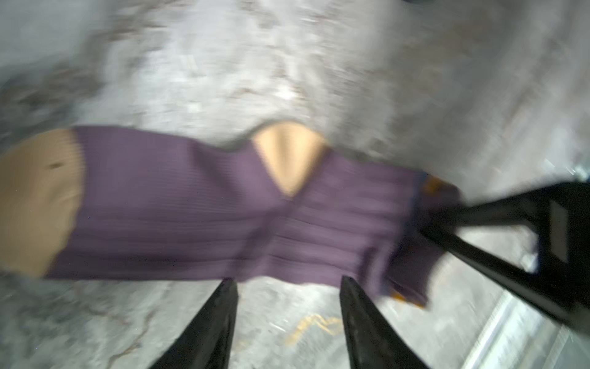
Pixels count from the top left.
The distance from the camera to the point at (501, 318) is twenty-one centimetres.
The distance of the point at (501, 318) from the point at (99, 310) is about thirty-five centimetres.
The depth of the point at (101, 33) is twelve centimetres.
The z-distance from the camera to the point at (474, 263) is twelve centimetres.
Seen from the camera, the point at (286, 232) lies at a depth of fifteen centimetres.
The distance between the lens and the point at (136, 75) is thirteen centimetres.
